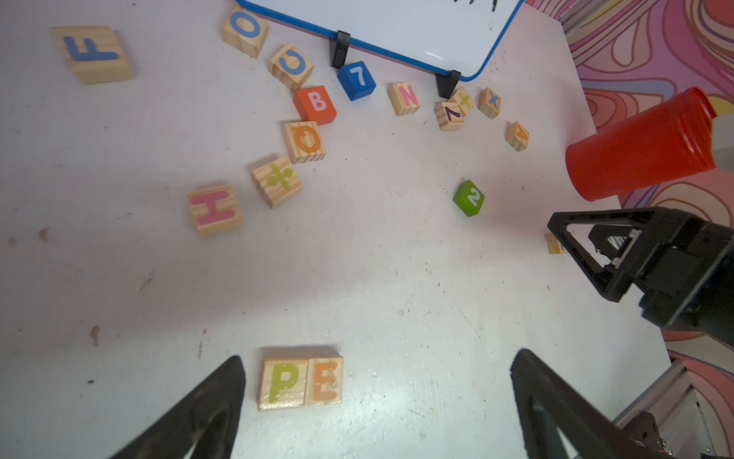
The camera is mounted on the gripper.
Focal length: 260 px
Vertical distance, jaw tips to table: 12cm
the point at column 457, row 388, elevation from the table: 0cm
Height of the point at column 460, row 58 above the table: 4cm
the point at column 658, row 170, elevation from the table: 10cm
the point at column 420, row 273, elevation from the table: 0cm
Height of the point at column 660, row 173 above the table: 10cm
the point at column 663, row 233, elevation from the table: 16cm
